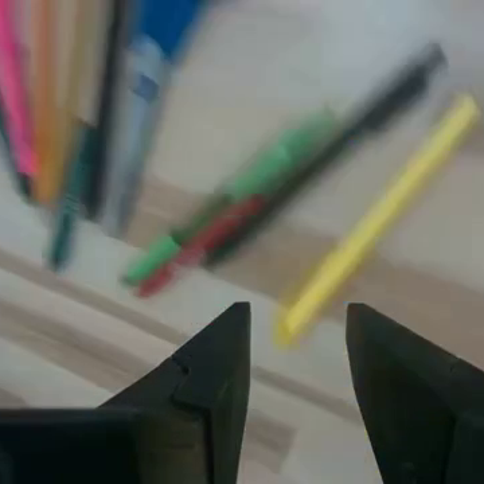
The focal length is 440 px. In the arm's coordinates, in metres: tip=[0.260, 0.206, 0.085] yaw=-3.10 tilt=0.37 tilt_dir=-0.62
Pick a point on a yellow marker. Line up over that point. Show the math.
Yellow marker: at (378, 222)
Where the gripper would land: (342, 257)
Error right in the image ≈ 0.015 m
Error up in the image ≈ 0.016 m
Image right, in the arm's axes = (cos(yaw), sin(yaw)) = (cos(-3.10), sin(-3.10)) = (-0.999, -0.042)
Image up, in the arm's axes = (-sin(yaw), cos(yaw)) = (0.042, -0.999)
Move = error right * image right + error up * image up = 0.015 * (-0.999, -0.042) + 0.016 * (0.042, -0.999) = (-0.014, -0.017) m
Goal = tip + move = (0.260, 0.206) + (-0.014, -0.017) = (0.246, 0.189) m
Length of the move = sqrt((-0.014)^2 + (-0.017)^2) = 0.022 m
Lined up before the move (within 0.02 m)? 0.022 >= 0.02, so no
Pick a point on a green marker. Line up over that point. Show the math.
Green marker: at (231, 202)
Where the gripper would land: (342, 257)
Error right in the image ≈ -0.057 m
Error up in the image ≈ 0.024 m
Image right, in the arm's axes = (cos(yaw), sin(yaw)) = (cos(-3.10), sin(-3.10)) = (-0.999, -0.042)
Image up, in the arm's axes = (-sin(yaw), cos(yaw)) = (0.042, -0.999)
Move = error right * image right + error up * image up = -0.057 * (-0.999, -0.042) + 0.024 * (0.042, -0.999) = (0.058, -0.022) m
Goal = tip + move = (0.260, 0.206) + (0.058, -0.022) = (0.318, 0.184) m
Length of the move = sqrt(0.058^2 + (-0.022)^2) = 0.062 m
Lined up before the move (within 0.02 m)? 0.062 >= 0.02, so no
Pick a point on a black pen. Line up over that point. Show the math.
Black pen: at (398, 94)
Where the gripper would land: (342, 257)
Error right in the image ≈ 0.021 m
Error up in the image ≈ 0.073 m
Image right, in the arm's axes = (cos(yaw), sin(yaw)) = (cos(-3.10), sin(-3.10)) = (-0.999, -0.042)
Image up, in the arm's axes = (-sin(yaw), cos(yaw)) = (0.042, -0.999)
Move = error right * image right + error up * image up = 0.021 * (-0.999, -0.042) + 0.073 * (0.042, -0.999) = (-0.018, -0.074) m
Goal = tip + move = (0.260, 0.206) + (-0.018, -0.074) = (0.242, 0.132) m
Length of the move = sqrt((-0.018)^2 + (-0.074)^2) = 0.076 m
Lined up before the move (within 0.02 m)? 0.076 >= 0.02, so no
